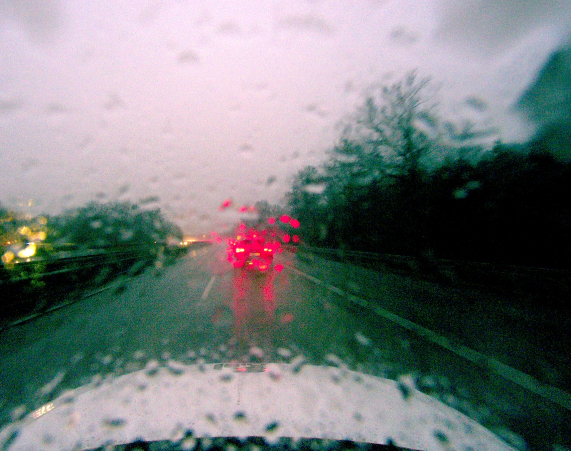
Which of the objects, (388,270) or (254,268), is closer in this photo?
(254,268)

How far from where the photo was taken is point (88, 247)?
12769 mm

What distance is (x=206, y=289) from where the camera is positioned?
9.66m

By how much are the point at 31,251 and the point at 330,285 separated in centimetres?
948

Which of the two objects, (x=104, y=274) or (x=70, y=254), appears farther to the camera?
(x=104, y=274)

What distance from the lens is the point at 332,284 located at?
10.8m

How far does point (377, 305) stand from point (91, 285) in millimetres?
9504

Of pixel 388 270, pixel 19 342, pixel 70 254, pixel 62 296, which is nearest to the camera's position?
pixel 19 342

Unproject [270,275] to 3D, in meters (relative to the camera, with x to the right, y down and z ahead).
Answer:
(-0.65, 2.07, 13.59)

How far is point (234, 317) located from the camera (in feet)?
20.9

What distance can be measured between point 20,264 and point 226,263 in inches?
291

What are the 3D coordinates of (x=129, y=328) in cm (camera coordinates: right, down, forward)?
(-274, 180, 531)

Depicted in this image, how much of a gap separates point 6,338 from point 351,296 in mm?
7539

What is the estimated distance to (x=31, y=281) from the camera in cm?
892

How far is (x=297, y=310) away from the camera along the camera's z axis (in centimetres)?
671

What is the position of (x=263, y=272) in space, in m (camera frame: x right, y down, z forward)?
(-0.94, 1.95, 13.64)

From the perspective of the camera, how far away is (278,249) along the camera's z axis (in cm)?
1382

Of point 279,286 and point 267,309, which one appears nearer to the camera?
point 267,309

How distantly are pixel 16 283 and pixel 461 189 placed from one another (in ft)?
65.0

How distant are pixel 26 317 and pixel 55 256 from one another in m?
5.36

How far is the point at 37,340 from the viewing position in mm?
4559

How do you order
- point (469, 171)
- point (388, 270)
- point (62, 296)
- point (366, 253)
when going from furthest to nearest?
point (366, 253) > point (469, 171) > point (388, 270) > point (62, 296)

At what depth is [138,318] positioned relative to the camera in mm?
6007
